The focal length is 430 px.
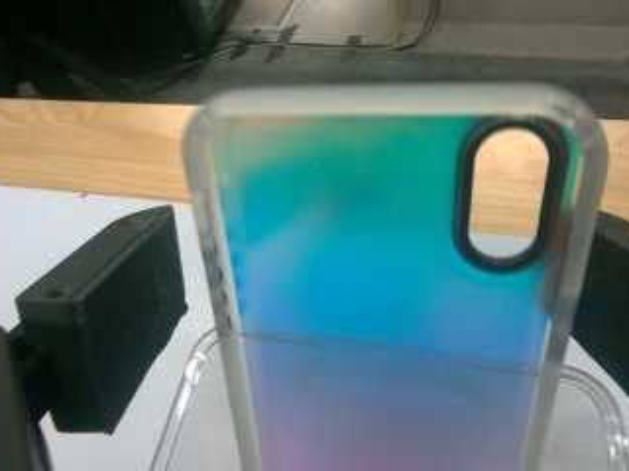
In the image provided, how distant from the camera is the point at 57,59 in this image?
4.296 ft

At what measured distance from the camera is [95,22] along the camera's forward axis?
133.2 centimetres

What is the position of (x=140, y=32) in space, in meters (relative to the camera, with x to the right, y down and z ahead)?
(-0.568, -0.667, 1.413)

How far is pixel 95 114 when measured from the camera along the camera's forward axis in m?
0.344

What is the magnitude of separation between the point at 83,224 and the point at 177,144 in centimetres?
8.9

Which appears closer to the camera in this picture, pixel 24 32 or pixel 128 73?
pixel 24 32

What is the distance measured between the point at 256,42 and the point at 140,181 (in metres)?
1.434

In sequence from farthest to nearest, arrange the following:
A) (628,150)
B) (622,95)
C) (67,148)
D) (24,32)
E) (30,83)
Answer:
(30,83) > (24,32) > (622,95) > (67,148) > (628,150)

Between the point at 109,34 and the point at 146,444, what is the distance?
59.55 inches

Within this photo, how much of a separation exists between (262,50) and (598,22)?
3.658ft

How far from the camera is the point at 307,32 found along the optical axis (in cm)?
152.2

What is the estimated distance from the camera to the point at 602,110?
113.6cm

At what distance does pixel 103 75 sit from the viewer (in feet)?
4.661

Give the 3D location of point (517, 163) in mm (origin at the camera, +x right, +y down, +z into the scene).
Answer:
(116, -41, 237)

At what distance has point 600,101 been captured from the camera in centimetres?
115.5

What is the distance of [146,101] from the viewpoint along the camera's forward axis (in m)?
1.481

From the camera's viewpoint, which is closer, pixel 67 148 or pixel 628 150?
pixel 628 150
